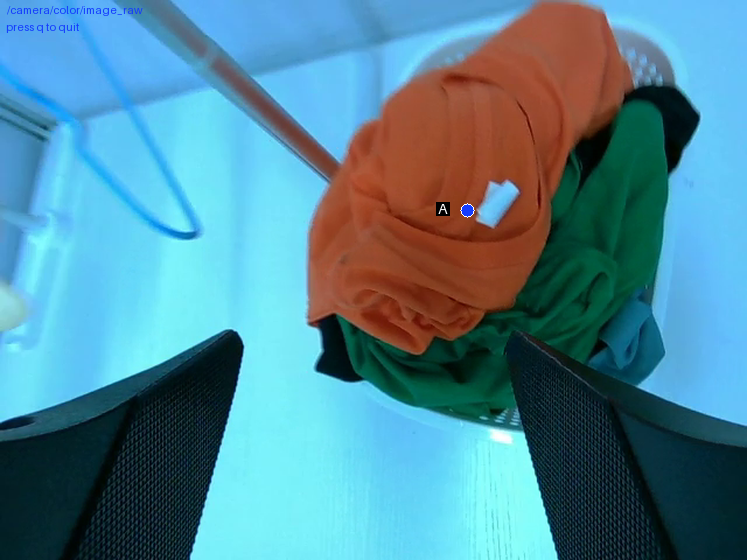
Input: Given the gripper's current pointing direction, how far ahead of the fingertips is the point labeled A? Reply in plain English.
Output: The approach-axis offset between the TCP and the point labeled A is 13.1 centimetres.
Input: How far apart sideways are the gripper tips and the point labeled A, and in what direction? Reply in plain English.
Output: The arm's lateral step to align the jaws with the point labeled A is 5.6 centimetres right.
